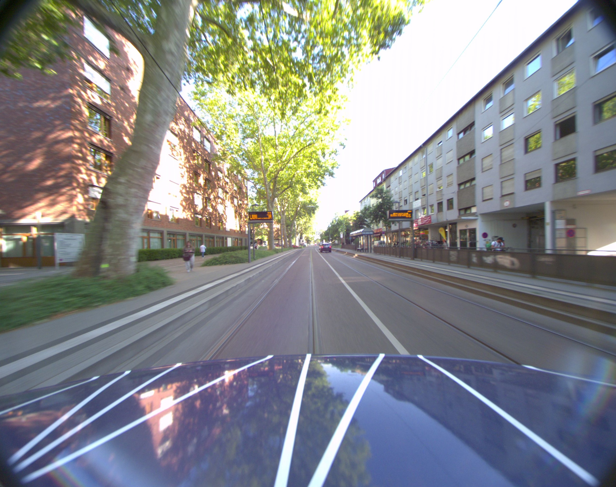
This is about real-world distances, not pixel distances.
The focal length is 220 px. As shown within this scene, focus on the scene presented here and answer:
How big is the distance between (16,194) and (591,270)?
29311mm

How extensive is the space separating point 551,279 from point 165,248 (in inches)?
1155

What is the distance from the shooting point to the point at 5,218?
1495 centimetres

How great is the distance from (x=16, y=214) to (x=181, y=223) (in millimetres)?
13242

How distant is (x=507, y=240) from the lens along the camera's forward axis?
20890mm

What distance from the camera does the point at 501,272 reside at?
8.22m

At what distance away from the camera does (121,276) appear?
5.44m

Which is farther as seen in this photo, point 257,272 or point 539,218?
point 539,218

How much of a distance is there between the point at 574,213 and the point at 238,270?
22.3 m

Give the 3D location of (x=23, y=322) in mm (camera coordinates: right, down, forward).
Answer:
(-4687, 1257, 3547)

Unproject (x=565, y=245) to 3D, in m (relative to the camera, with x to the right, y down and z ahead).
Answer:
(17.30, 0.00, 14.62)

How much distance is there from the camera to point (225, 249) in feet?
121

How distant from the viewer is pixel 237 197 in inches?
1905

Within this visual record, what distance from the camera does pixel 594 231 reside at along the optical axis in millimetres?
14717

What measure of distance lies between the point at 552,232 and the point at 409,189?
22512mm

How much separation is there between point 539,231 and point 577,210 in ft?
24.3

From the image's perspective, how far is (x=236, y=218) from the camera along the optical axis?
48.1m

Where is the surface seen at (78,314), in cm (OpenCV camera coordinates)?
(-460, 137, 431)

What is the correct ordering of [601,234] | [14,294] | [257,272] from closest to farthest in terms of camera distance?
[14,294]
[257,272]
[601,234]

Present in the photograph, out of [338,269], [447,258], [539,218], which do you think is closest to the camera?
[447,258]

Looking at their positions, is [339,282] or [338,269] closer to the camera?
[339,282]

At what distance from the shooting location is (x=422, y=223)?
29.0 meters

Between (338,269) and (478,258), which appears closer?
(478,258)
